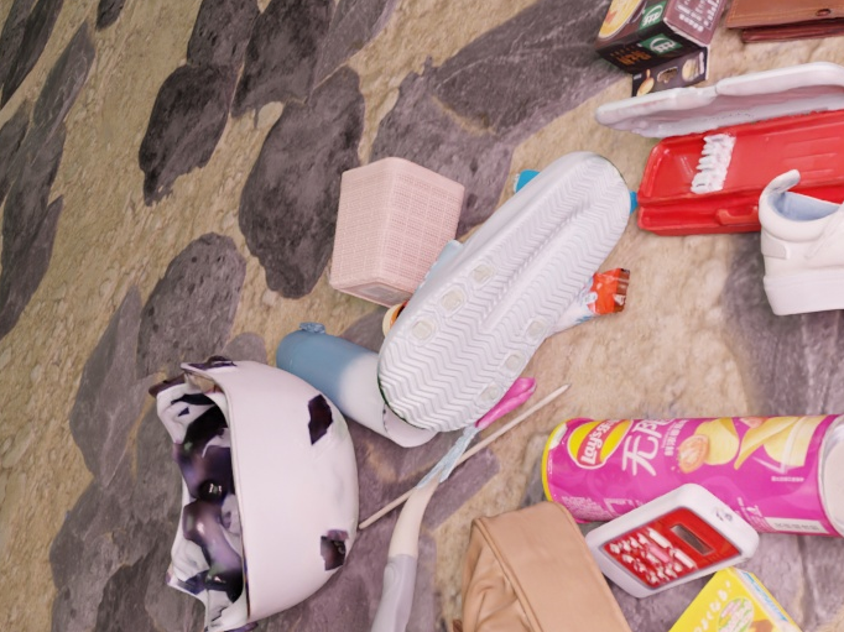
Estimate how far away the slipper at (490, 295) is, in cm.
84.3
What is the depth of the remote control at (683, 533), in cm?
68.5
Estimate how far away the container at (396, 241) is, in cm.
103.0
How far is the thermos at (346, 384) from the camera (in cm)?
101.9
